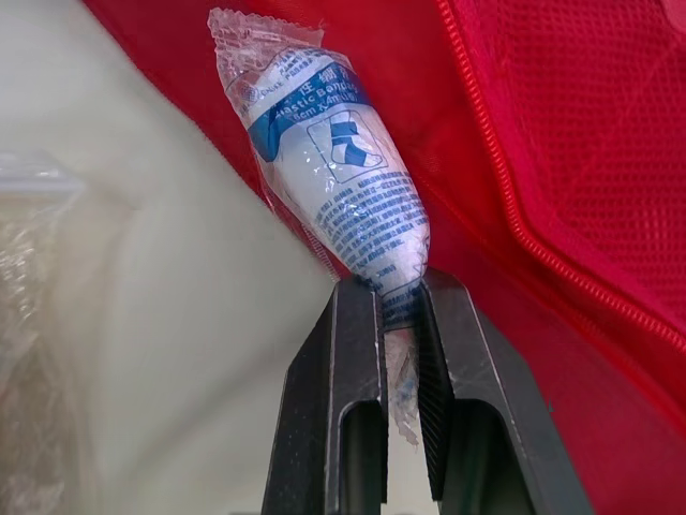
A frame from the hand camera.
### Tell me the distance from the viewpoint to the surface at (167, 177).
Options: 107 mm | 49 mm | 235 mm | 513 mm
107 mm

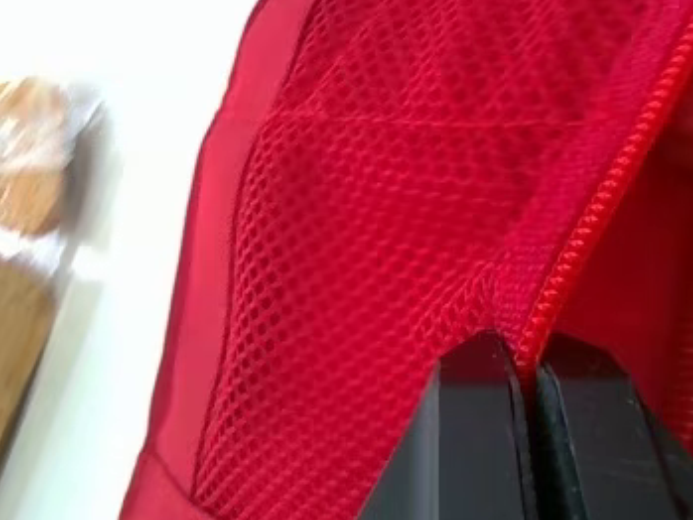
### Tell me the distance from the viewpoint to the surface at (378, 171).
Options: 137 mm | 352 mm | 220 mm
137 mm

